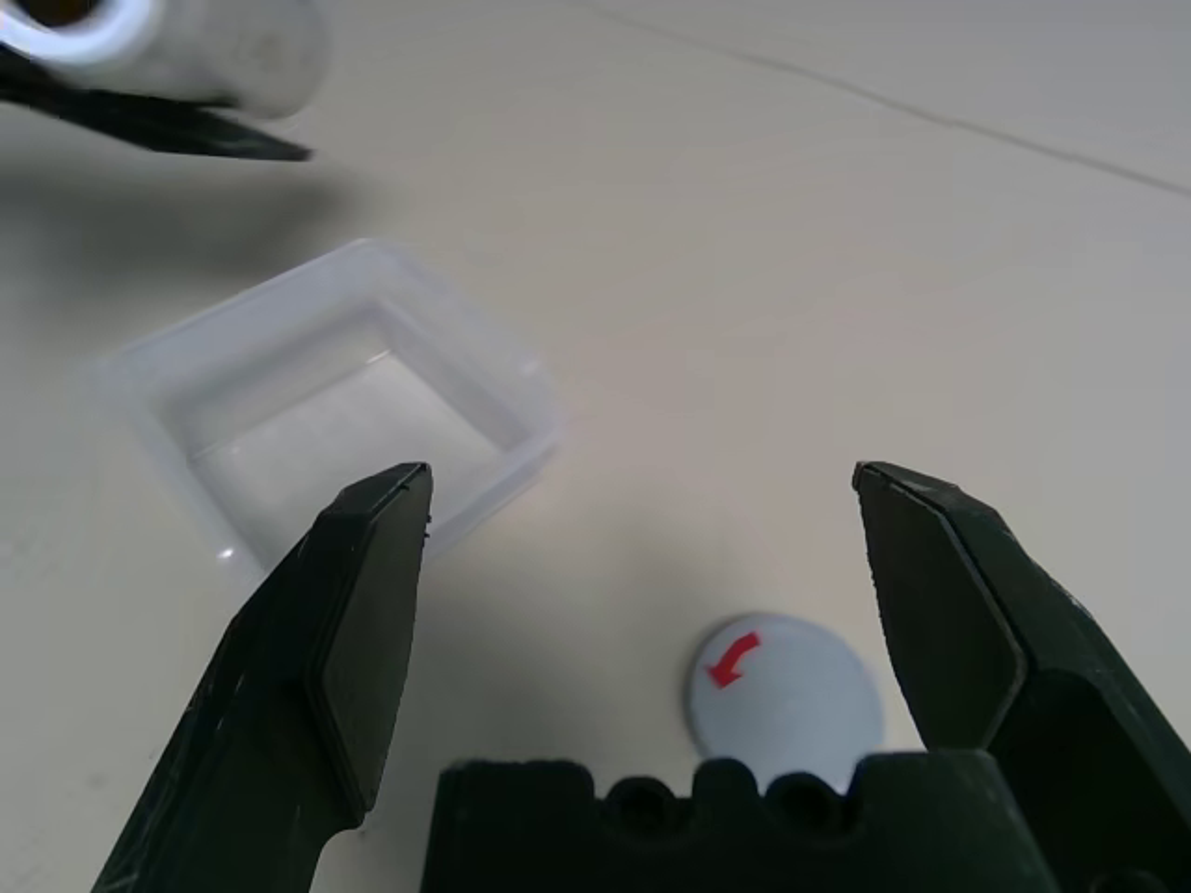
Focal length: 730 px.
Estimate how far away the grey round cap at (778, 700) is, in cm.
18.5
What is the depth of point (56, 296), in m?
0.323
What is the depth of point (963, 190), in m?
0.357
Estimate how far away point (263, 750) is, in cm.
7.1
